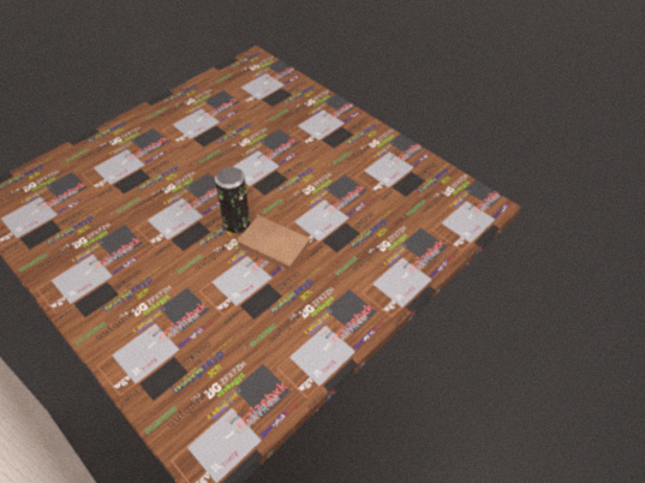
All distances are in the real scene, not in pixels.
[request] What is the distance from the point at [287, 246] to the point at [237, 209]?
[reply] 0.116 metres.
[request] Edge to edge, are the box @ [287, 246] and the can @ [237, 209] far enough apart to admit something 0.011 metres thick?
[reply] No.
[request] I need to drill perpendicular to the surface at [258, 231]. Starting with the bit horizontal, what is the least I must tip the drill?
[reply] 90 degrees.
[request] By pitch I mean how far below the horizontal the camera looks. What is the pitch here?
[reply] 52 degrees.
